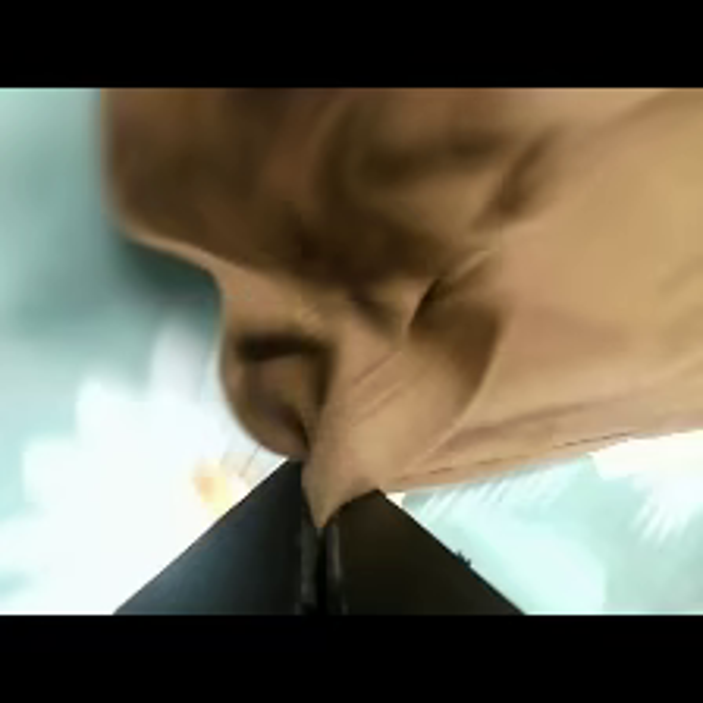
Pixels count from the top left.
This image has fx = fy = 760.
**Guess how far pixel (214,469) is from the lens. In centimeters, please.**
The depth is 23.8 cm.

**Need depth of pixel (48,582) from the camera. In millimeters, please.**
The camera is 217 mm from pixel (48,582).

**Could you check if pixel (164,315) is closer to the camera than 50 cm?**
yep

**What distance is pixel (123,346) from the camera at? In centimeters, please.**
Estimated at 20.7 cm.

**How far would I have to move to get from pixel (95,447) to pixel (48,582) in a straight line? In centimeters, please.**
It comes to 4.3 cm.

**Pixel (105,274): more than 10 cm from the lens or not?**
yep

